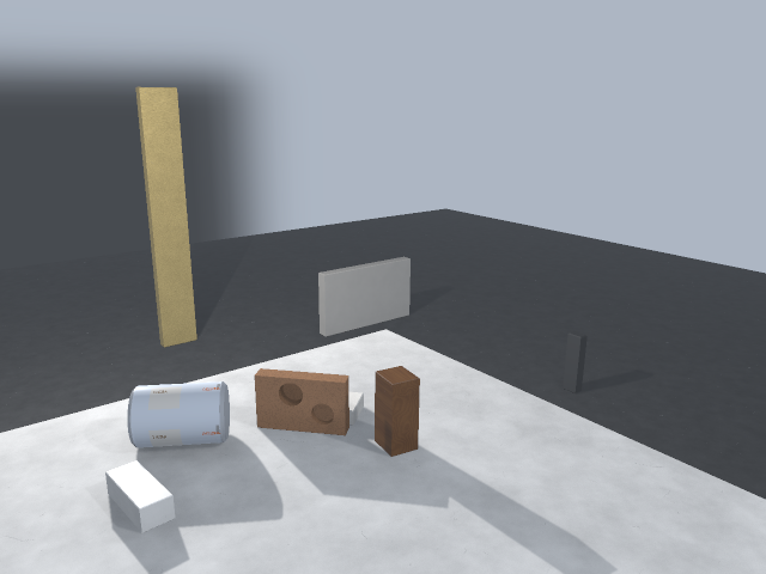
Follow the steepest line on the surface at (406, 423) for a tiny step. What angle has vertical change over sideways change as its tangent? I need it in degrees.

90

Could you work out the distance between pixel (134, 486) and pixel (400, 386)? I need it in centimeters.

30.2

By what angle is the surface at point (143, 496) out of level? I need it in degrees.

0

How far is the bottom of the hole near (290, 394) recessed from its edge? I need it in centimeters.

1.7

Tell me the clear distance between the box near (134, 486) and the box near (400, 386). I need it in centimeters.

25.1

